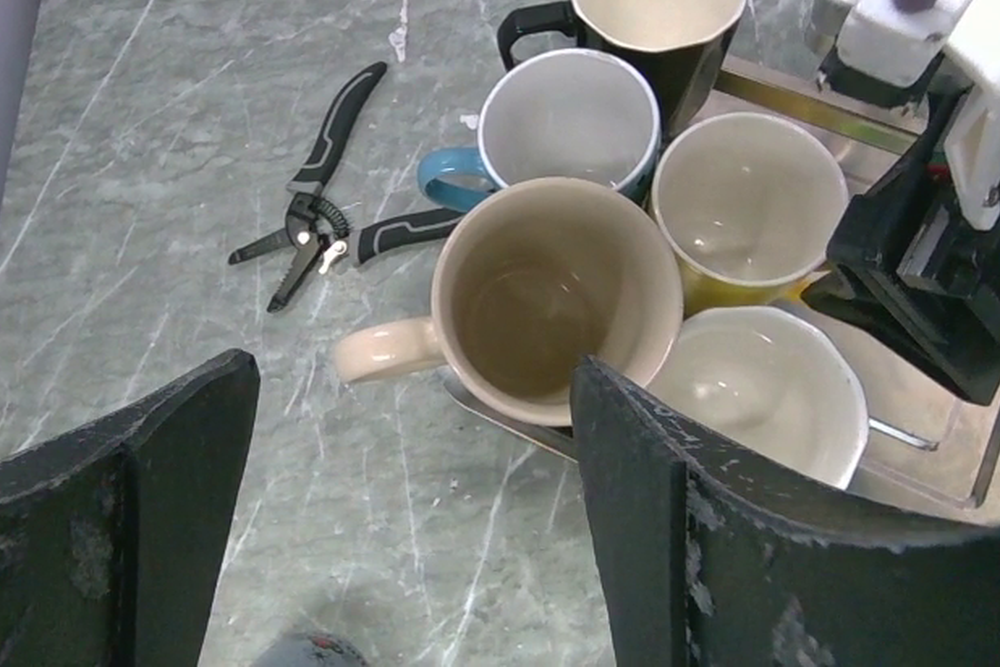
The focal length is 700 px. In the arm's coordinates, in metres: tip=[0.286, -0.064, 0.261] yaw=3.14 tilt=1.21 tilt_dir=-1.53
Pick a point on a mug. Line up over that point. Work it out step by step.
Mug: at (554, 277)
Where the gripper would land: (478, 459)
Offset right in the image ≈ 0.043 m
Offset up in the image ≈ 0.089 m
Image right, in the arm's axes = (cos(yaw), sin(yaw)) = (cos(3.14), sin(3.14)) = (-1.000, 0.002)
Image up, in the arm's axes = (-sin(yaw), cos(yaw)) = (-0.002, -1.000)
Move = offset right * image right + offset up * image up = 0.043 * (-1.000, 0.002) + 0.089 * (-0.002, -1.000) = (-0.043, -0.089) m
Target = tip + move = (0.286, -0.064) + (-0.043, -0.089) = (0.243, -0.153) m
Distance to move = sqrt((-0.043)^2 + (-0.089)^2) = 0.099 m
Lined up already (within 0.02 m)? 0.099 >= 0.02, so no
